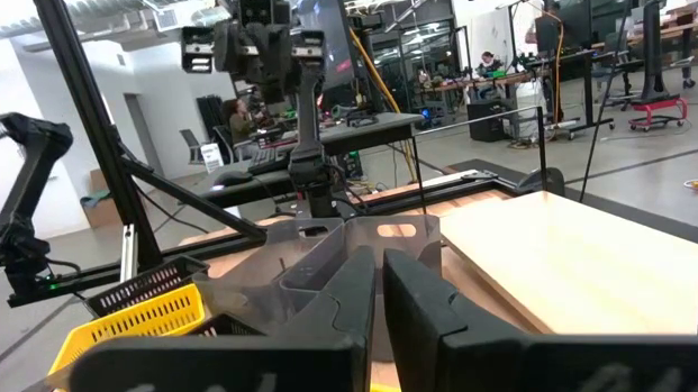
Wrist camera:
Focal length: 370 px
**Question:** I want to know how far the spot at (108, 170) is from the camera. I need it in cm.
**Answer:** about 67.5 cm

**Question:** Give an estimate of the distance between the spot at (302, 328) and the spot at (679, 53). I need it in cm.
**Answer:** about 534.6 cm

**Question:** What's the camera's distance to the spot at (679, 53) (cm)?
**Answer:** about 381.8 cm

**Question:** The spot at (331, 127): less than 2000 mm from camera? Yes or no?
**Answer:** yes

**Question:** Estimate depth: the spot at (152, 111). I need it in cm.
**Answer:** about 444.9 cm

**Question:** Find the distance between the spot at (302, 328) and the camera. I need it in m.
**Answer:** about 0.060 m

